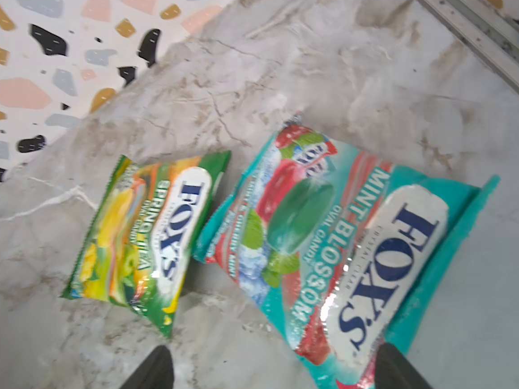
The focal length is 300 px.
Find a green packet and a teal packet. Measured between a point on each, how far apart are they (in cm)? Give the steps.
Green packet: at (153, 210), depth ≈ 24.4 cm
Teal packet: at (335, 234), depth ≈ 16.8 cm
Offset in the image plane ≈ 13.3 cm
Depth offset = 24.4 − 16.8 = 7.6 cm
Total distance = √(offset in the image plane² + depth offset²) = √(13.3² + 7.6²) = 15.3 cm
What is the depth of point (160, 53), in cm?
43.2
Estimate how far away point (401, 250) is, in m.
0.152
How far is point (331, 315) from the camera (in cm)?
16.6
